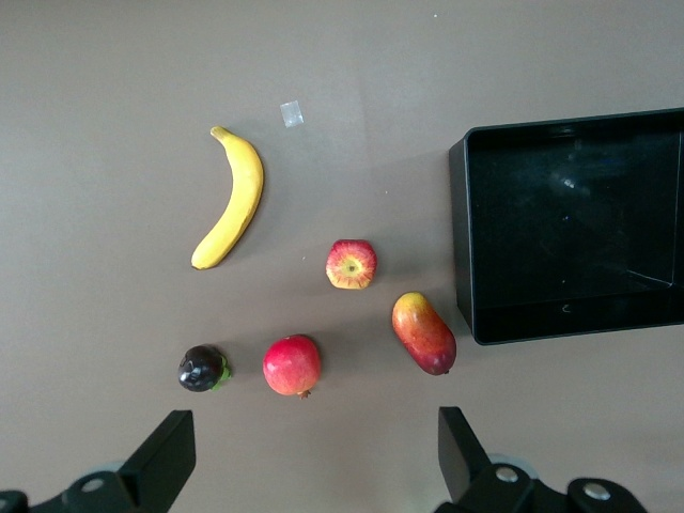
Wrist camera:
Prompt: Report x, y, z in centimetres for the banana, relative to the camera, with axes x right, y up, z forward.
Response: [-14.4, 7.6, 52.8]

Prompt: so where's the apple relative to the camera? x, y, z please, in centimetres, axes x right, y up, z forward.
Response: [0.8, -0.4, 51.5]

